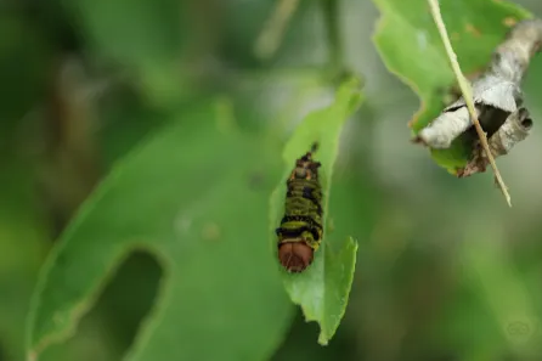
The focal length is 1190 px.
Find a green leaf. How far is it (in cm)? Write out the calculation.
Location: (326, 263)
Opposite edges: (321, 343), (350, 78)
Span in pixels = sqrt((350 - 321)**2 + (343 - 78)**2) = 267 px
Physical span ~ 5.0 cm
Depth = focal length * physical span / span in pixels = 1190 * 5.0 / 267 = 22.3 cm
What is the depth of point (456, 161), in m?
0.22
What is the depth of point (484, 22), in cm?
24.6
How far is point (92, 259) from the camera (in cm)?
27.0
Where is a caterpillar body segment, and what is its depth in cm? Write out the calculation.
Location: (301, 215)
Opposite edges: (294, 271), (314, 144)
Span in pixels = sqrt((314 - 294)**2 + (271 - 144)**2) = 129 px
Physical span ~ 2.4 cm
Depth = focal length * physical span / span in pixels = 1190 * 2.4 / 129 = 22.1 cm
